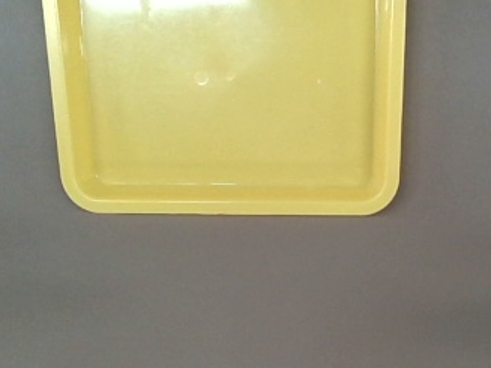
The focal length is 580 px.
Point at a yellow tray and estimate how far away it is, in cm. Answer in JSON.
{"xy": [230, 196], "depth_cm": 58.7}
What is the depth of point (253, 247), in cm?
61.1
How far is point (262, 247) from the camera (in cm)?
61.0
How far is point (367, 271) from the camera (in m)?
0.61
